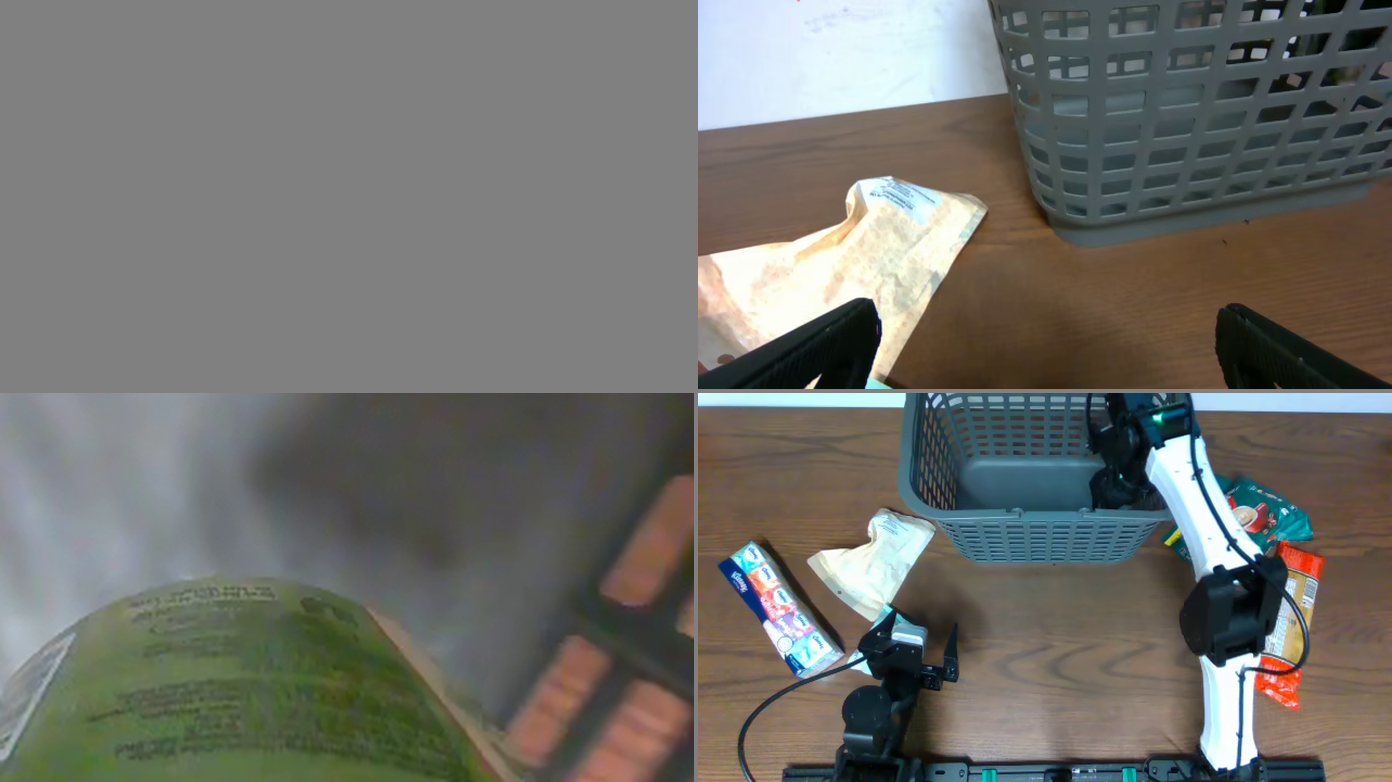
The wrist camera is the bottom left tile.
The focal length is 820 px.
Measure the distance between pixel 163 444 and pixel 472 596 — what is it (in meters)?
0.075

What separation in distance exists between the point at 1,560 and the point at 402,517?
0.085 meters

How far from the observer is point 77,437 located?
0.161 metres

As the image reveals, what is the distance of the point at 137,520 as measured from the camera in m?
0.168

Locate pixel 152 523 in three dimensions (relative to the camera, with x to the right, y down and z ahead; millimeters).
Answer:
(-41, -13, 168)

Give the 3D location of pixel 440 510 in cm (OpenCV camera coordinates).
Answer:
(1.9, -1.6, 18.0)

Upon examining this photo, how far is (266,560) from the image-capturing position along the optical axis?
176mm

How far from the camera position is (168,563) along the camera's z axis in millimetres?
171

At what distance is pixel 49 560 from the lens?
0.165 m

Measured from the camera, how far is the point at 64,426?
16.0 centimetres

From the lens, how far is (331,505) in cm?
17.5

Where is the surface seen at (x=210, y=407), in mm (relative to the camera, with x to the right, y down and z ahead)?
(-28, -37, 165)

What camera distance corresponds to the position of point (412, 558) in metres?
0.182

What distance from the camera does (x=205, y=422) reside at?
0.544 ft

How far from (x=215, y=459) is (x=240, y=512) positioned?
0.012 m
